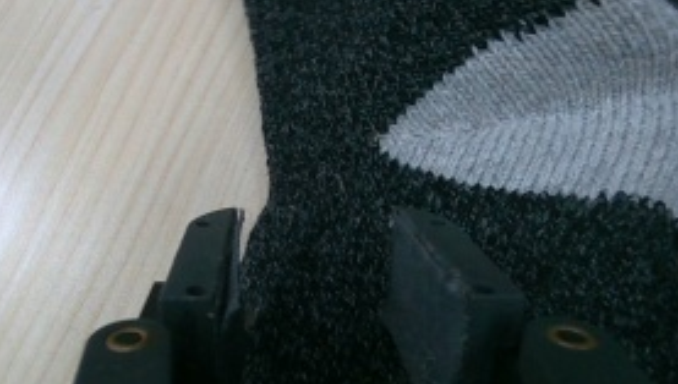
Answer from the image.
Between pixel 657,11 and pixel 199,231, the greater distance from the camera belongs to pixel 657,11.
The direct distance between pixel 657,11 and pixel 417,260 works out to 3.3 inches.
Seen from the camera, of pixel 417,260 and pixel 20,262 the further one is pixel 20,262.
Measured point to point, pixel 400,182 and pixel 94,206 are 3.9 inches apart.
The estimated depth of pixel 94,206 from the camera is 6.5 inches.
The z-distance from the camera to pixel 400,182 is 5.2 inches.
